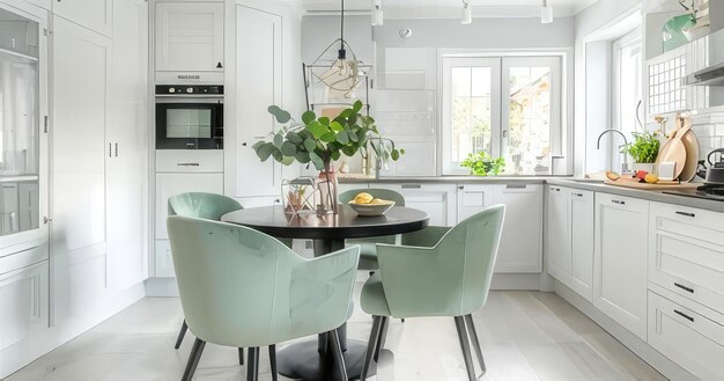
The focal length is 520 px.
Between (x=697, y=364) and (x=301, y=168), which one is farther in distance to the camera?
(x=301, y=168)

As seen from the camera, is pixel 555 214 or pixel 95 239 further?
pixel 555 214

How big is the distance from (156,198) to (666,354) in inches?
135

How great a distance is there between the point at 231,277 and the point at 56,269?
1713 mm

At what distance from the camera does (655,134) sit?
348 centimetres

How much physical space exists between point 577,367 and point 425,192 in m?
2.00

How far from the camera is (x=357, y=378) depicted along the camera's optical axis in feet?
7.95

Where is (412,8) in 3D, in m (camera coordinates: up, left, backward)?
(1.60, -0.44, -4.58)

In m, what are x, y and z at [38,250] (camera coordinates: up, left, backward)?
(-0.31, 1.69, -2.71)

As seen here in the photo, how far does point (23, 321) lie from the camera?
8.48 feet

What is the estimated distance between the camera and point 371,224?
215cm

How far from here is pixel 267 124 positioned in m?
4.07

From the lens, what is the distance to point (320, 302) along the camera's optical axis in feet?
6.01

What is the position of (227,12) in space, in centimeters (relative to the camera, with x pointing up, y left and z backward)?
(135, 102, -393)

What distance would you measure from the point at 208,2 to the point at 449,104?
2247mm

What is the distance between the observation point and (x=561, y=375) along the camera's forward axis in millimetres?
2500

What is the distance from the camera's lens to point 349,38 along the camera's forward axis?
4.61m

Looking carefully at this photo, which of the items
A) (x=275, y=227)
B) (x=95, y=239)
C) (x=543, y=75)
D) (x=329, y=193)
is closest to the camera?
(x=275, y=227)

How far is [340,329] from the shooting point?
107 inches

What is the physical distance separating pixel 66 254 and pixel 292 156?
4.99 feet

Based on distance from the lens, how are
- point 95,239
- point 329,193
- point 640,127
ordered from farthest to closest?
point 640,127
point 95,239
point 329,193

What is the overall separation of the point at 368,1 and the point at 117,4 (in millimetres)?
1996

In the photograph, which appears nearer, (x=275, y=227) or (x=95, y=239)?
(x=275, y=227)
